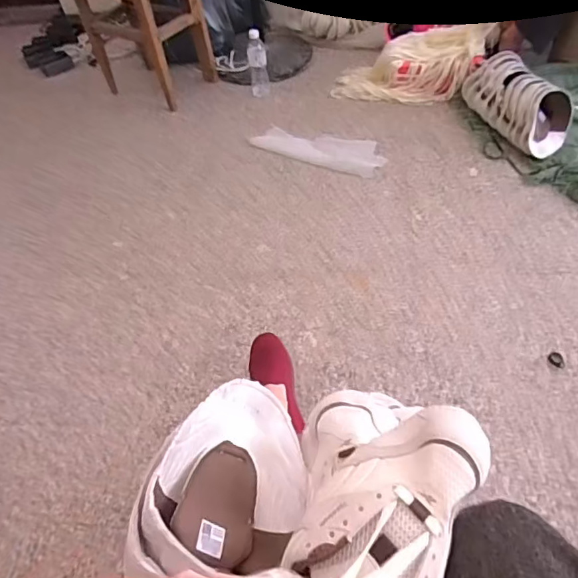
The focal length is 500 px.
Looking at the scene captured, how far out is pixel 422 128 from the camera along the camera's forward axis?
154.1 centimetres

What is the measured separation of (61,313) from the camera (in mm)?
1133

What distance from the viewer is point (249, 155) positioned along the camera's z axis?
1501mm

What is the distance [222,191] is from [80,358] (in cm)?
60.2

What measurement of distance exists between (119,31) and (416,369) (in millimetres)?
1468

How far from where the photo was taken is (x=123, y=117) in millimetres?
1702

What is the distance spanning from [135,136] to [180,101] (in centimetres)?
21.2

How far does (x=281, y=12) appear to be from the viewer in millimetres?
2001

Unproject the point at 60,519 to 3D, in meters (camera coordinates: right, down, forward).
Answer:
(-0.397, 0.401, 0.871)

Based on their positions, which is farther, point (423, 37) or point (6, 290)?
point (423, 37)

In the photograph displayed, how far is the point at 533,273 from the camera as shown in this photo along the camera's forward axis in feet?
3.704

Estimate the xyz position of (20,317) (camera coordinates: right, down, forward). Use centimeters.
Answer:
(-60.3, 6.5, 112.8)

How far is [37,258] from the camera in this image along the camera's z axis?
123.8cm

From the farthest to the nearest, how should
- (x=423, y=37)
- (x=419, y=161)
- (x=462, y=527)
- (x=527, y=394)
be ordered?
1. (x=423, y=37)
2. (x=419, y=161)
3. (x=527, y=394)
4. (x=462, y=527)

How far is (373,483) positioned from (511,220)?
3.393 feet

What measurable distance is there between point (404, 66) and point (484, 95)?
275 mm

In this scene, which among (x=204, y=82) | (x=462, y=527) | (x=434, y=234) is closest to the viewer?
(x=462, y=527)

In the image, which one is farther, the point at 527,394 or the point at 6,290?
the point at 6,290

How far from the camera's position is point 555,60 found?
159.5 centimetres

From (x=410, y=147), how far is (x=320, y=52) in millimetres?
678

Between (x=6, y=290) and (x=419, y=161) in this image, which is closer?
(x=6, y=290)

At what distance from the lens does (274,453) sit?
501 millimetres

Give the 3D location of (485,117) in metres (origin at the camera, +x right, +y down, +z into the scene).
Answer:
(0.584, -0.509, 1.493)
